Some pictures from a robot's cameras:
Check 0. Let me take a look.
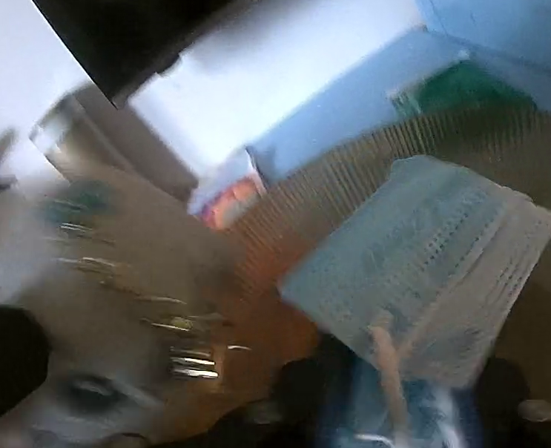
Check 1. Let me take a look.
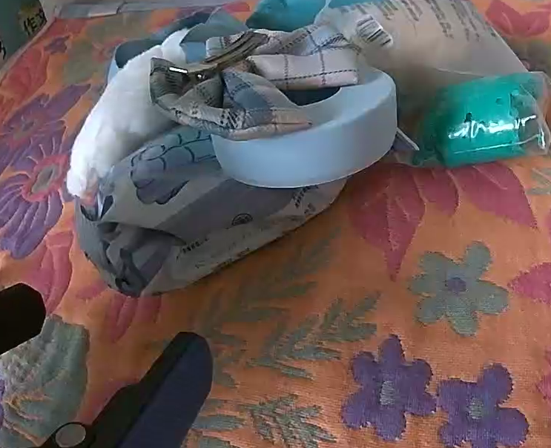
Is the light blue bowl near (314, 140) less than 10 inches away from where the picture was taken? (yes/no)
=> Yes
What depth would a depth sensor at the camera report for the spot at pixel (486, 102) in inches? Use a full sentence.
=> From where the picture was taken, the spot at pixel (486, 102) is about 6.0 inches away.
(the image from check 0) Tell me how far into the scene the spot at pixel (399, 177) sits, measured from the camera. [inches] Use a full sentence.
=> The camera depth at the spot at pixel (399, 177) is 4.9 inches.
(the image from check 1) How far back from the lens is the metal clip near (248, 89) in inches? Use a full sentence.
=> The camera is separated from the metal clip near (248, 89) by 5.2 inches.
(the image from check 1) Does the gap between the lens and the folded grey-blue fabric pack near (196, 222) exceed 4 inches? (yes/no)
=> Yes
